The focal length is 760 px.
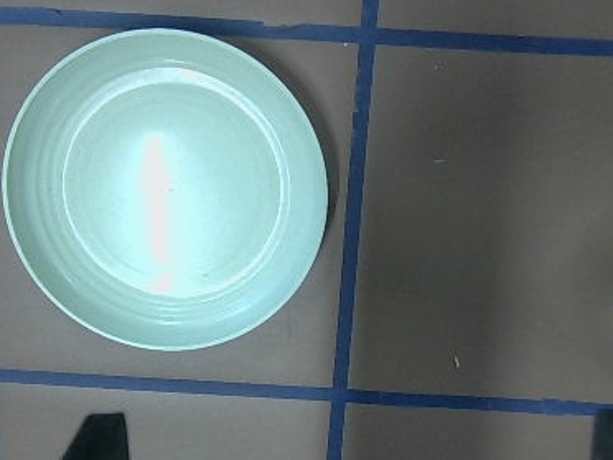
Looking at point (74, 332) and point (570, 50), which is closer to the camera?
point (570, 50)

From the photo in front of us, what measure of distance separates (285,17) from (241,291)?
17.5cm

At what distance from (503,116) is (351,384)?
20.0 cm

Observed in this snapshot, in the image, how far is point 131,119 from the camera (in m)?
0.480

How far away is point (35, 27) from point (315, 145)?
7.45 inches

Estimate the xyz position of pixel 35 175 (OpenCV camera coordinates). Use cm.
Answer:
(-17.2, -3.4, 48.2)

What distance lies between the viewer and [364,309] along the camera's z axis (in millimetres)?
500

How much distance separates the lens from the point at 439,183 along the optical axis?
0.487 m

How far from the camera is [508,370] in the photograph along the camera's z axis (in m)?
0.505

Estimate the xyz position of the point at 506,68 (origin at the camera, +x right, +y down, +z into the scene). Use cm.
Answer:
(12.4, -10.0, 47.6)

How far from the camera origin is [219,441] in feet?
1.691

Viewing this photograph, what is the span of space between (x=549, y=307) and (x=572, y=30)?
0.574ft

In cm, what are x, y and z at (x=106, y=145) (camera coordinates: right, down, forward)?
(-12.7, -5.3, 48.2)

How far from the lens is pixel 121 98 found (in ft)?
1.568

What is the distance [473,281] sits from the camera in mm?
496

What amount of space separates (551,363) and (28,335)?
0.347 metres

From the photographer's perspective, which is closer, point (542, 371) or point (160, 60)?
point (160, 60)

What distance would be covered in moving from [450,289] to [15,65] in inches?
12.27

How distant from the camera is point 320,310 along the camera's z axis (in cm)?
50.1

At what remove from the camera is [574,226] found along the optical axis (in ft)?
1.607
